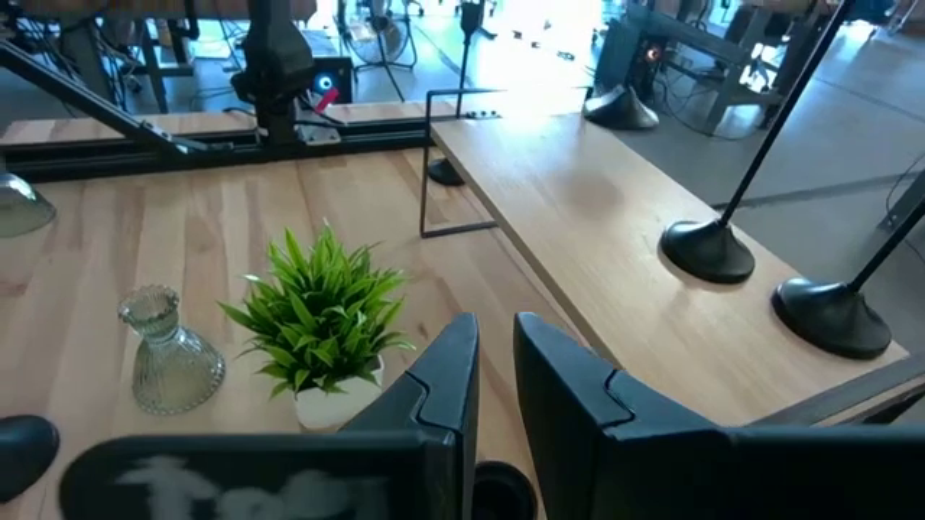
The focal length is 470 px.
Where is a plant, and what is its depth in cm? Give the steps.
Location: (320, 317)
Edges: (270, 261), (372, 375)
Size in the image = √((372 − 270)² + (375 − 261)²) = 153 px
Real size ≈ 10.5 cm
Depth = focal length × real size / size in the image = 470 × 10.5 / 153 = 32.3 cm
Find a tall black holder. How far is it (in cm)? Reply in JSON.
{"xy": [701, 246], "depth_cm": 34.8}
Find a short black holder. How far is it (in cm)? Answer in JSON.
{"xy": [824, 311], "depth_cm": 30.6}
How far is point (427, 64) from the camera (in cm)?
360.8
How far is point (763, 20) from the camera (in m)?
2.91
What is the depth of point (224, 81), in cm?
261.5
